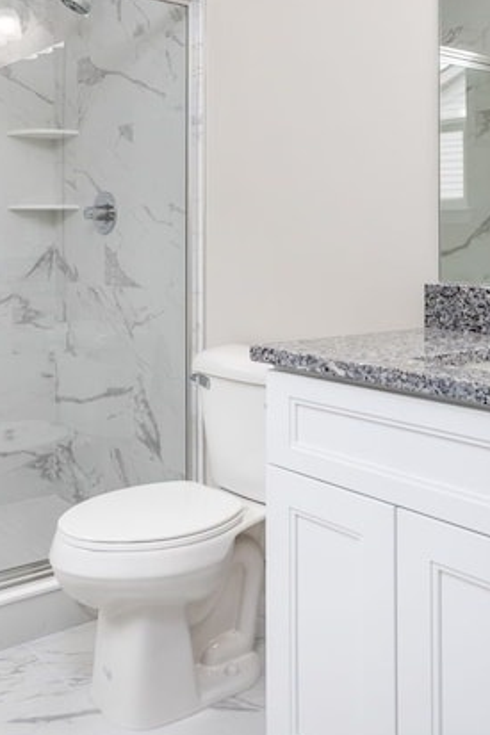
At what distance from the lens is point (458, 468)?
4.17 feet

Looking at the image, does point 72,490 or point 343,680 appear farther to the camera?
point 72,490

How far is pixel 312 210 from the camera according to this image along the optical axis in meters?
2.23

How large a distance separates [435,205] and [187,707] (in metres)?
1.25

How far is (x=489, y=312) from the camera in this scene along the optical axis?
6.05ft

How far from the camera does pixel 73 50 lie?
2452mm

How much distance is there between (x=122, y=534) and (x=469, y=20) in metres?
1.33

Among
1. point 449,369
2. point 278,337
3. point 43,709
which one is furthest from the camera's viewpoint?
point 278,337

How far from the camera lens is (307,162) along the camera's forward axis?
222 centimetres

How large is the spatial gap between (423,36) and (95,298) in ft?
4.18

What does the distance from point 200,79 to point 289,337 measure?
2.82 feet

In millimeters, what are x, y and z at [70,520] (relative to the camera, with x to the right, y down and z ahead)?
(-390, 330, 1911)

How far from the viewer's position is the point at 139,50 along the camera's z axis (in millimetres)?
2527

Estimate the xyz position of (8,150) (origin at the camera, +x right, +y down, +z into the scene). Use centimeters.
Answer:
(-71, -65, 240)

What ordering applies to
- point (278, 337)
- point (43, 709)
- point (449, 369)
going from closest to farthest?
point (449, 369), point (43, 709), point (278, 337)

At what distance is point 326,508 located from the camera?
1.48m

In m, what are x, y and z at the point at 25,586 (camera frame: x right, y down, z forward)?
(-0.60, 0.59, 2.37)

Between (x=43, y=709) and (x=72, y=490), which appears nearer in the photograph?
(x=43, y=709)

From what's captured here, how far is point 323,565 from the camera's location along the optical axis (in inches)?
59.2

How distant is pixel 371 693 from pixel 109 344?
1493 millimetres

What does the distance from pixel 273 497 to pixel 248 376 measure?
0.56m

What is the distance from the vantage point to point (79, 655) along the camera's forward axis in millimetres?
2281

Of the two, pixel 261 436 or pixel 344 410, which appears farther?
pixel 261 436
